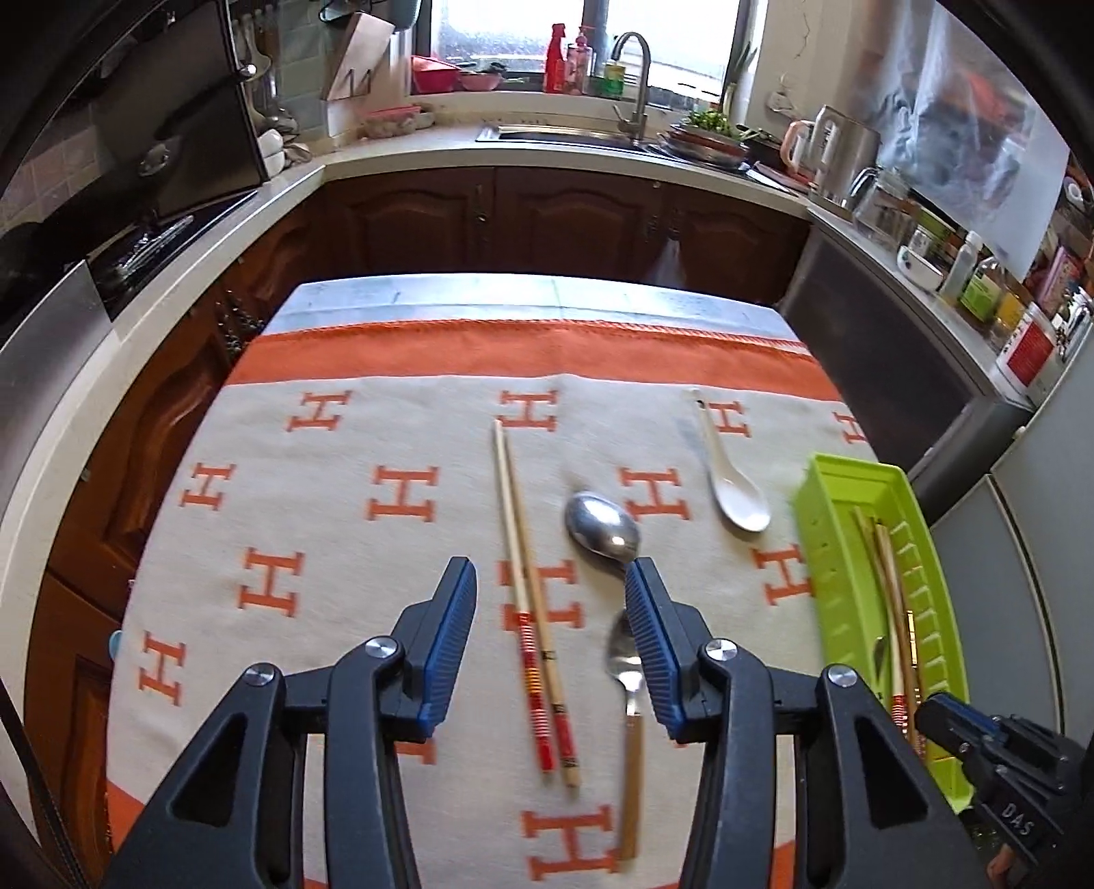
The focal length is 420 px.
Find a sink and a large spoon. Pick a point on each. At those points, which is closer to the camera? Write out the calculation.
Sink: at (568, 134), depth ≈ 90.7 cm
Large spoon: at (602, 527), depth ≈ 25.8 cm
Compare the depths: 25.8 < 90.7
Closer to the camera: large spoon
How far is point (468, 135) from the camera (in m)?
0.75
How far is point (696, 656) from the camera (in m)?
0.08
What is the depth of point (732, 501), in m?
0.29
